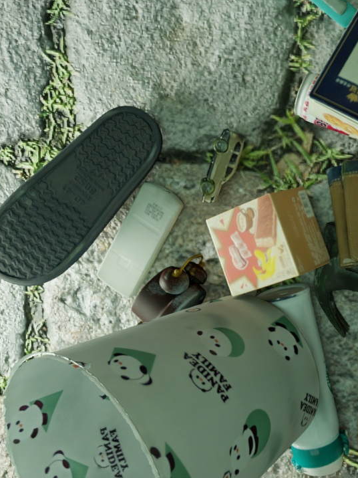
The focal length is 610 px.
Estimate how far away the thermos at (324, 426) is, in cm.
72.7
